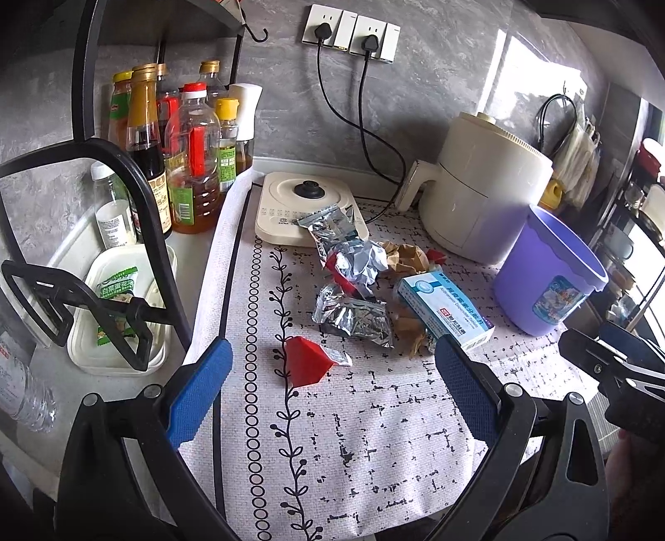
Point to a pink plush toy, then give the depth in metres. I don't see a pink plush toy.
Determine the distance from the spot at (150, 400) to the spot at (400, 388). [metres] approx. 0.234 m
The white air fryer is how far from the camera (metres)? approx. 0.359 m
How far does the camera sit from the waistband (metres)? I can't find the waistband in this picture.
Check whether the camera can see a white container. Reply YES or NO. YES
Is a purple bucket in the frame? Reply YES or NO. YES
